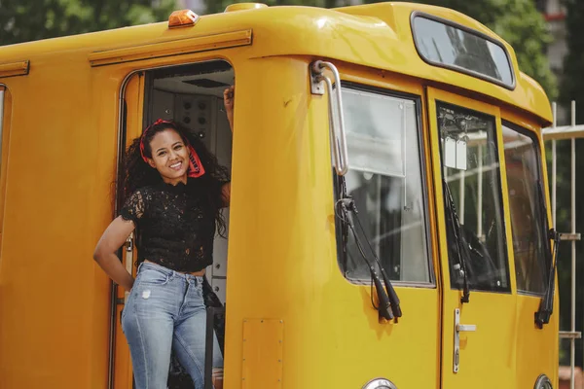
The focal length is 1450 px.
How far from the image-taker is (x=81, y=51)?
770cm

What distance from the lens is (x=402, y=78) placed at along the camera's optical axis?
23.8 ft

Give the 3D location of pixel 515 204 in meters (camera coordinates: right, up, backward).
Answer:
(1.31, -0.06, -8.49)

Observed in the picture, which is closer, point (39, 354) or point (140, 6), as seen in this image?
point (39, 354)

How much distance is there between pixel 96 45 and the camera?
7635 mm

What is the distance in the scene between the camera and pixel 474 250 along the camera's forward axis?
308 inches

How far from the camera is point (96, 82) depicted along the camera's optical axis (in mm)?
7573

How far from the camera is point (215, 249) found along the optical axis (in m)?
8.61

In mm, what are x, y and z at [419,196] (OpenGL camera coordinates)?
(644, -12, -7326)

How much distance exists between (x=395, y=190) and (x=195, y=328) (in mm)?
1228

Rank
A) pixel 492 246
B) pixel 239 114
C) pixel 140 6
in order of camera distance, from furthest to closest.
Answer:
pixel 140 6 → pixel 492 246 → pixel 239 114

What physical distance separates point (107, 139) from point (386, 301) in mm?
1780

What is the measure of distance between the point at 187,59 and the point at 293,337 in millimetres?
1563

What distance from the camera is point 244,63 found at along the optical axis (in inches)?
270

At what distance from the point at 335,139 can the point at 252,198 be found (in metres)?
0.48

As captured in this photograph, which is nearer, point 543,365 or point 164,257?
point 164,257

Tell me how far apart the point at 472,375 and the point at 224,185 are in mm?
1609

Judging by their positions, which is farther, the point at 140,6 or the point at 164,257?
the point at 140,6

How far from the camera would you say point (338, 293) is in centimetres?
661

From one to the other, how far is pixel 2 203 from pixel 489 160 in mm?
2745

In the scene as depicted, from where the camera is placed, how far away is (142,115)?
24.7 feet

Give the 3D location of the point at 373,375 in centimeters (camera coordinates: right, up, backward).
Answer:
(38, -85, -675)

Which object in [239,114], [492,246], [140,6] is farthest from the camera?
[140,6]
